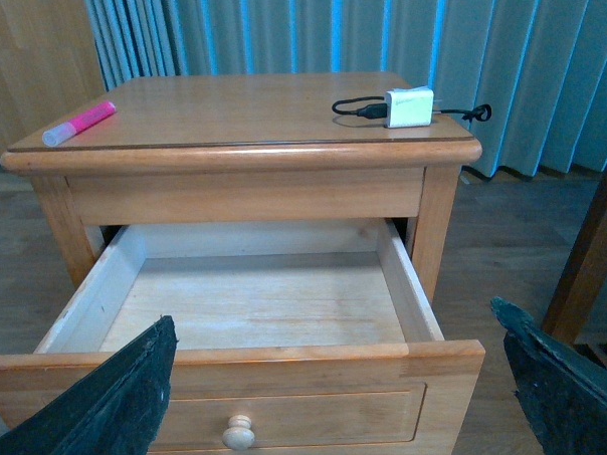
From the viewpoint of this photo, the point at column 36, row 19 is 127.1 centimeters away.
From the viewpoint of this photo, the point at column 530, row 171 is 157.5 centimeters away.
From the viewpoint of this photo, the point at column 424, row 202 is 44.0 centimeters away.
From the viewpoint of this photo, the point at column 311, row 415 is 30.8 centimeters away.
